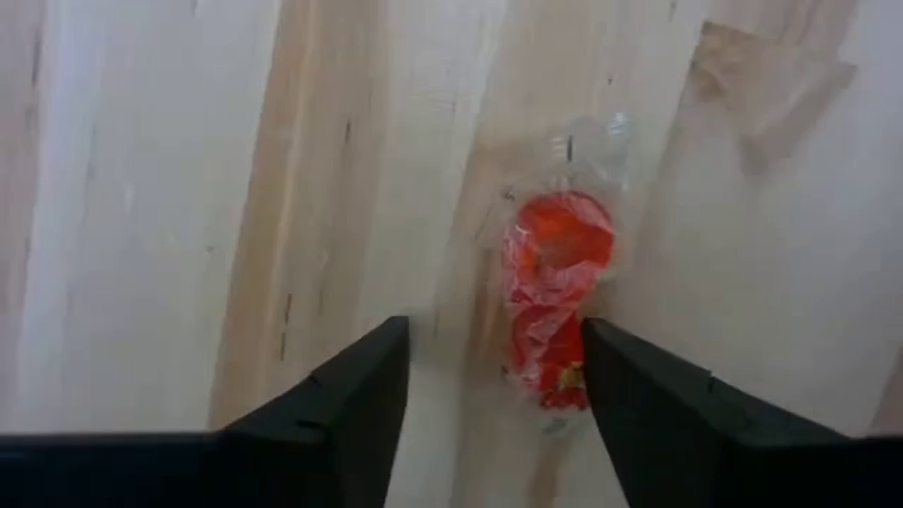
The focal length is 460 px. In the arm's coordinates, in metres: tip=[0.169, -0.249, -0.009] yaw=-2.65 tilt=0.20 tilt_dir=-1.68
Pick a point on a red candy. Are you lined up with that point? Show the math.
Red candy: at (555, 295)
Spot straight below the gripper: (497, 338)
Gap right in the picture ≈ 0.011 m
Gap up in the picture ≈ 0.012 m
Picture right, in the arm's axes = (cos(yaw), sin(yaw)) = (cos(-2.65), sin(-2.65)) = (-0.882, -0.472)
Picture up, in the arm's axes = (-sin(yaw), cos(yaw)) = (0.472, -0.882)
Move = gap right × picture right + gap up × picture up = 0.011 × (-0.882, -0.472) + 0.012 × (0.472, -0.882) = (-0.004, -0.016) m
Target = tip + move = (0.169, -0.249) + (-0.004, -0.016) = (0.165, -0.265) m
Length of the move = √((-0.004)² + (-0.016)²) = 0.016 m
Lined up (within 0.02 m)? 0.016 < 0.02, so yes
